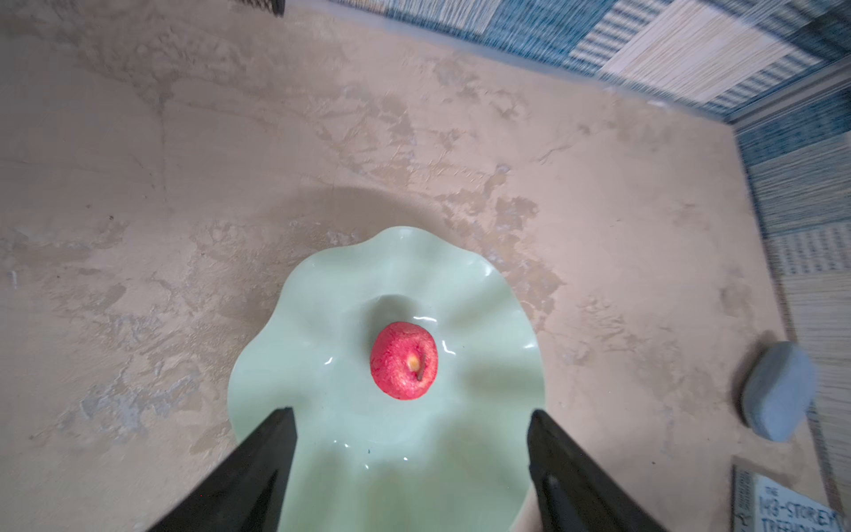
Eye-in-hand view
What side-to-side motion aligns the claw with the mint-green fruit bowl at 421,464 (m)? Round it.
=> 0.01 m right
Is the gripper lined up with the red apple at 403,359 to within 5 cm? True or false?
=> false
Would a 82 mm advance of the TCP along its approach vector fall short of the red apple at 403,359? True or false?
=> true
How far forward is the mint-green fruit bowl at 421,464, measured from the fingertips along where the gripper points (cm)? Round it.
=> around 9 cm
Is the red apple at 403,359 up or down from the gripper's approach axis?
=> down
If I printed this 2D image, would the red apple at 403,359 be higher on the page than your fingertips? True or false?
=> true
